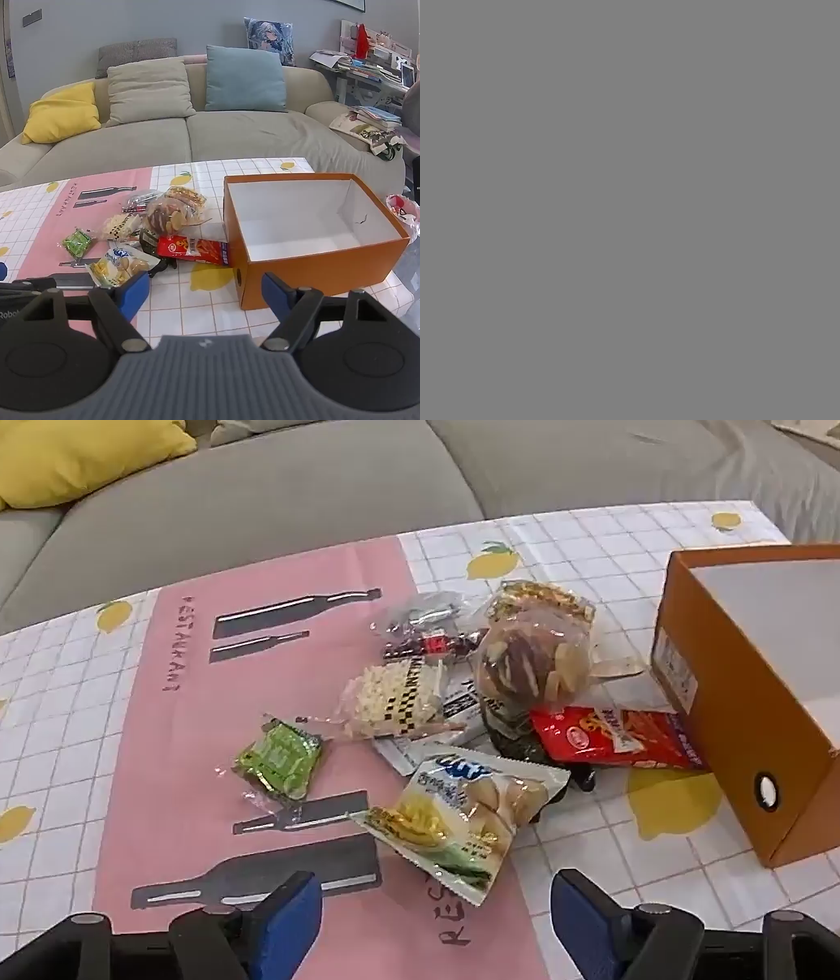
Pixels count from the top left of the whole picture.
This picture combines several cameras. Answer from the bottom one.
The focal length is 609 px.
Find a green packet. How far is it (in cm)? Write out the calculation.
Position in the image: (280, 757)
Opposite edges: (250, 745), (314, 775)
Span in the image = √((314 - 250)² + (775 - 745)²) = 71 px
True span ≈ 5.0 cm
Distance = focal length × true span / span in the image = 609 × 5.0 / 71 = 42.9 cm
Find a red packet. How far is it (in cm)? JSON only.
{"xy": [611, 737], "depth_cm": 40.7}
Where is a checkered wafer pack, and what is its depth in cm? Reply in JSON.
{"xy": [396, 701], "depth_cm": 43.8}
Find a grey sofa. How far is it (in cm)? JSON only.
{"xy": [286, 506], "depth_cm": 75.9}
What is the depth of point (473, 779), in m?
0.358
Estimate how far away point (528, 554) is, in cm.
63.7
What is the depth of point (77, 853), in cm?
40.2
